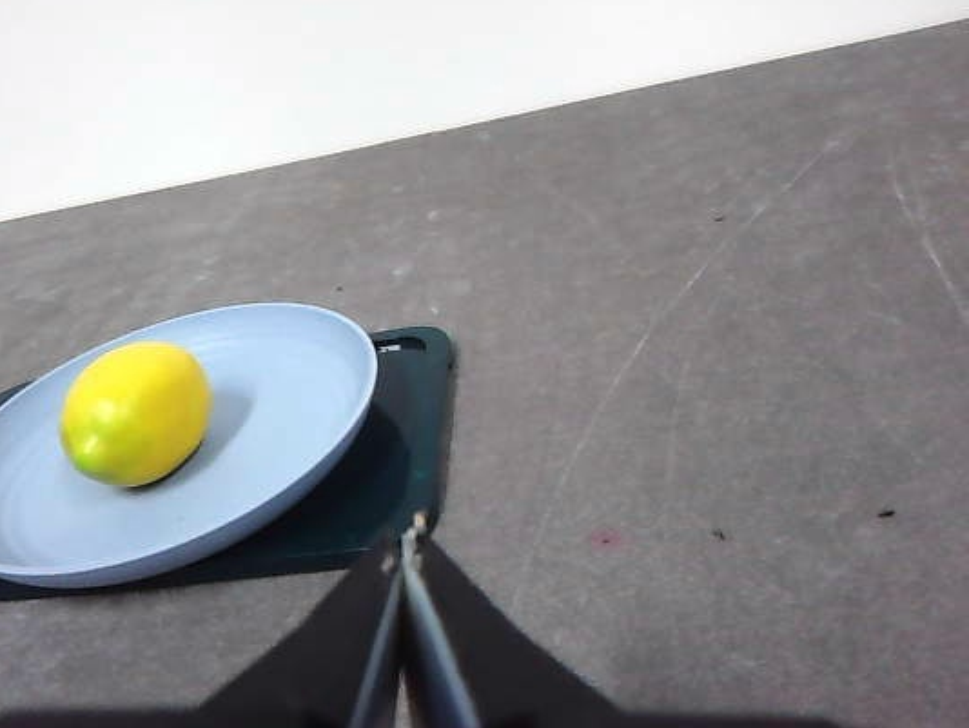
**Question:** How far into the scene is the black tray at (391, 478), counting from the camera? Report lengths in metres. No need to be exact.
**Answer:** 0.33 metres.

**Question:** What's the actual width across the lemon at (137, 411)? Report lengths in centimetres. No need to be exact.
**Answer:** 6 centimetres.

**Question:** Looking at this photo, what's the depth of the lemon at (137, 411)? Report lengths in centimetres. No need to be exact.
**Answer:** 33 centimetres.

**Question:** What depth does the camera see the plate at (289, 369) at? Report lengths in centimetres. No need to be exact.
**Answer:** 41 centimetres.

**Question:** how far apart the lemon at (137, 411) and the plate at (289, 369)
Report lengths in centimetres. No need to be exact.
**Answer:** 9 centimetres.

